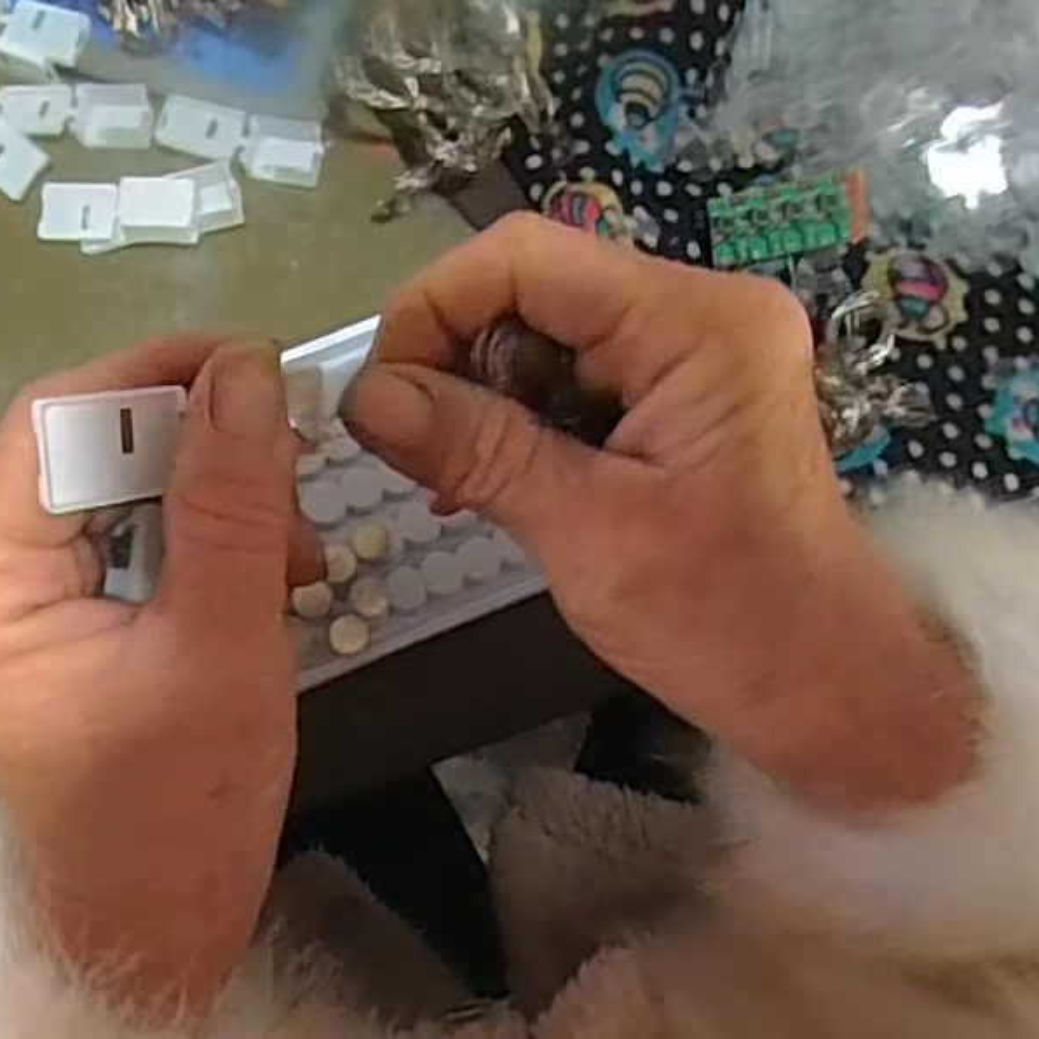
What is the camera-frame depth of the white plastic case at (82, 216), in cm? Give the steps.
Edges: (39, 214), (116, 213)
Real size across the line of sight ≈ 2.6 cm
Apparent size = √((116 − 39)² + (214 − 213)²) = 77 px
Focal length ≈ 1100 px
Distance from the camera = focal length × real size / apparent size = 1100 × 2.6 / 77 = 37.1 cm
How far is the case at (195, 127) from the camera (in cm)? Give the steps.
Edges: (157, 118), (243, 140)
Real size across the line of sight ≈ 3.0 cm
Apparent size = √((243 − 157)² + (140 − 118)²) = 89 px
Distance from the camera = focal length × real size / apparent size = 1100 × 3.0 / 89 = 37.1 cm
